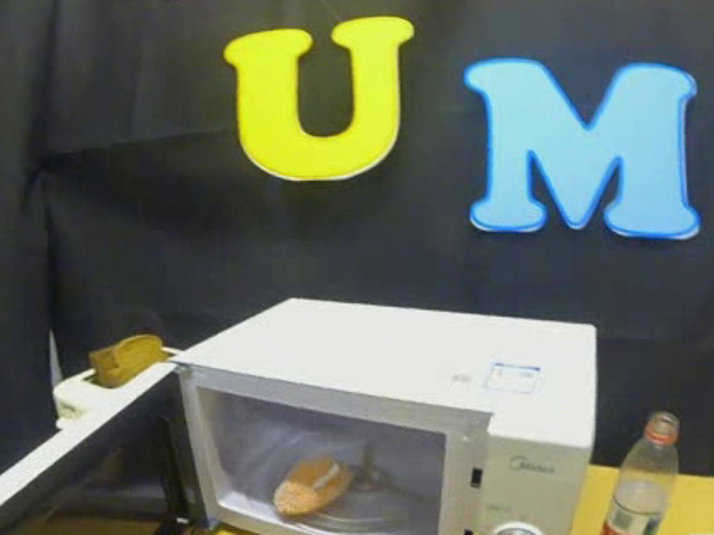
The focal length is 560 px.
Which lies at a shorter distance from the camera: the white microwave near <428, 384> or pixel <271, 159>?
the white microwave near <428, 384>
Which lies at a shorter distance from the camera: pixel <217, 87> or the bottle near <633, 520>?
the bottle near <633, 520>
Which lies at a shorter distance from the camera: the brown bread roll near <310, 486> or pixel <116, 459>?
pixel <116, 459>
Which lies at a shorter distance from the camera: pixel <566, 375> or pixel <384, 218>?
pixel <566, 375>
Which lies at a shorter distance from the camera: pixel <501, 43> or pixel <242, 171>?
pixel <501, 43>
Taking depth into account, what's the distance between the bottle near <633, 520> and the brown bread roll near <310, 486>? No need to be exact.
roughly 342 mm
